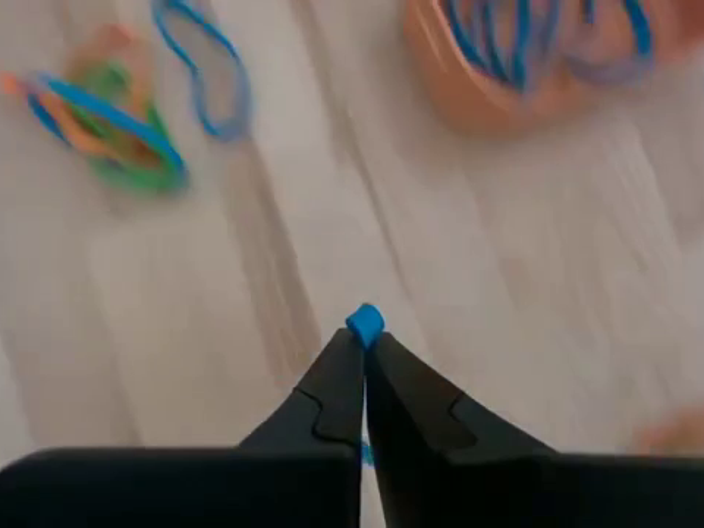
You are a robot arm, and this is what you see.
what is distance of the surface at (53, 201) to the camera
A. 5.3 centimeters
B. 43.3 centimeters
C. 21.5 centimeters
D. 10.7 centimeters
C
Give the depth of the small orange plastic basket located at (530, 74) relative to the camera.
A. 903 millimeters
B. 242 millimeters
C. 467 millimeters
B
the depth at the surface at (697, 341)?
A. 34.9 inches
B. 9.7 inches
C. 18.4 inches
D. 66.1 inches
B
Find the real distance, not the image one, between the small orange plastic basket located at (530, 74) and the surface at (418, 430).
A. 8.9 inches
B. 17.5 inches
A
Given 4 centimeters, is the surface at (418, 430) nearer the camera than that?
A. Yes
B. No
B
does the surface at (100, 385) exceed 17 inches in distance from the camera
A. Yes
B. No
B
